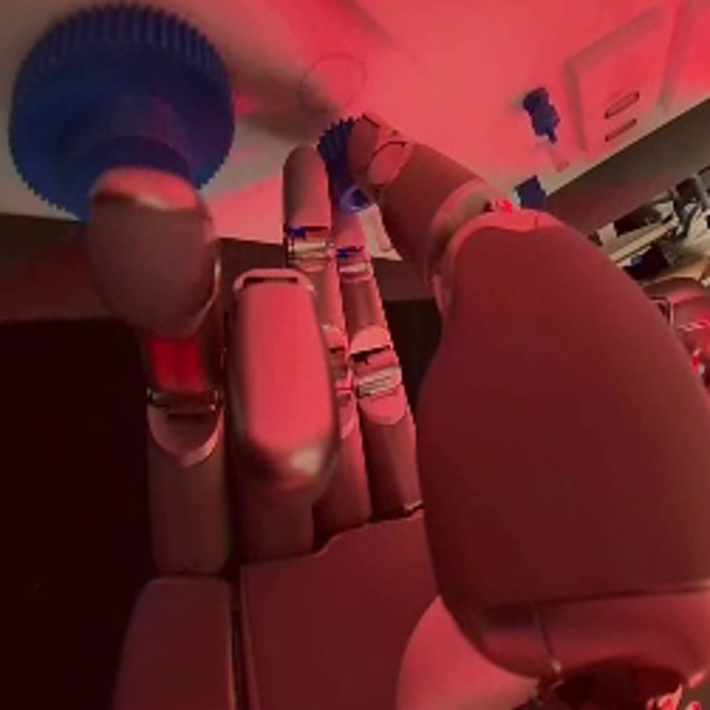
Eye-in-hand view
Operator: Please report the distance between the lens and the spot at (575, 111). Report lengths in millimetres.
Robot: 164mm
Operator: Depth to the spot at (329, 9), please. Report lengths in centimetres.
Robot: 8.5cm
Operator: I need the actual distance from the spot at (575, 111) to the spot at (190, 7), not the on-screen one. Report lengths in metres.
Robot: 0.189m
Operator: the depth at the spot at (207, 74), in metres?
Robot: 0.080m
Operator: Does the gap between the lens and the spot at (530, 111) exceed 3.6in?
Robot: yes
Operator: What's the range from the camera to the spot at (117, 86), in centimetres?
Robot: 7.1cm
